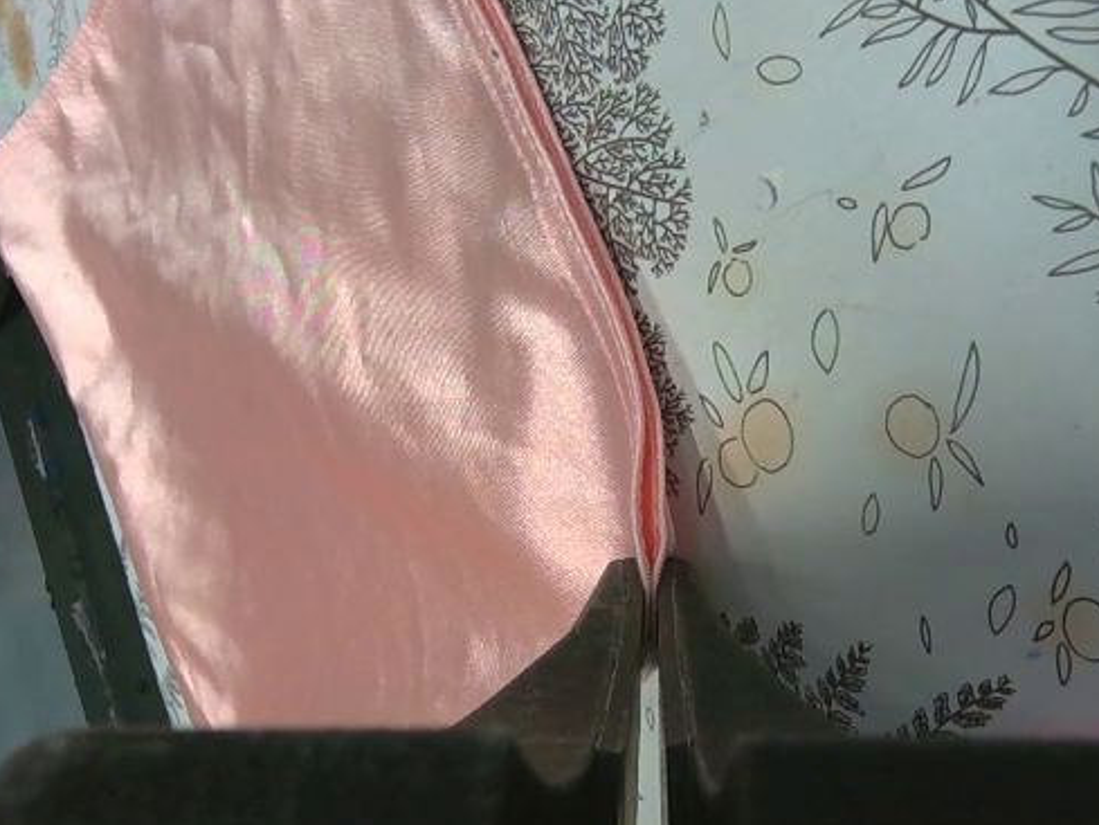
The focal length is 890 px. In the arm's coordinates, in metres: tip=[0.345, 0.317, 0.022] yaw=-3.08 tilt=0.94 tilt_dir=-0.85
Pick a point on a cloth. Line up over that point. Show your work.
Cloth: at (284, 205)
Spot straight below the gripper: (677, 573)
Gap right in the picture ≈ -0.120 m
Gap up in the picture ≈ 0.071 m
Picture right, in the arm's axes = (cos(yaw), sin(yaw)) = (cos(-3.08), sin(-3.08)) = (-0.998, -0.062)
Picture up, in the arm's axes = (-sin(yaw), cos(yaw)) = (0.062, -0.998)
Move = gap right × picture right + gap up × picture up = -0.120 × (-0.998, -0.062) + 0.071 × (0.062, -0.998) = (0.124, -0.063) m
New position = tip + move = (0.345, 0.317) + (0.124, -0.063) = (0.469, 0.254) m
Length of the move = √(0.124² + (-0.063)²) = 0.139 m
Lined up before moving (within 0.02 m)? 0.139 ≥ 0.02, so no
